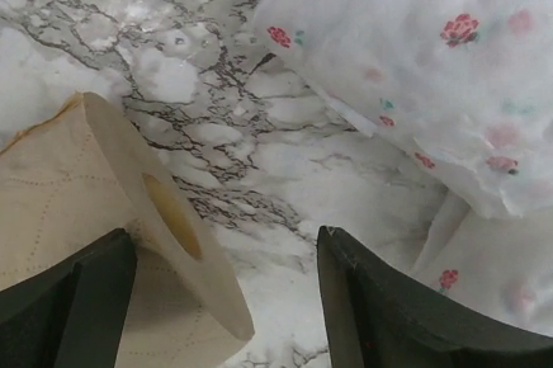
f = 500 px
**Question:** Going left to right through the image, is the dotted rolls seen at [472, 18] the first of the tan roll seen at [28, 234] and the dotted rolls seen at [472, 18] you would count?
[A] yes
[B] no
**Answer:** B

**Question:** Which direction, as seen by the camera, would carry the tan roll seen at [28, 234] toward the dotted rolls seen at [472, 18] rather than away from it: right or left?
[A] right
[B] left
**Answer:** A

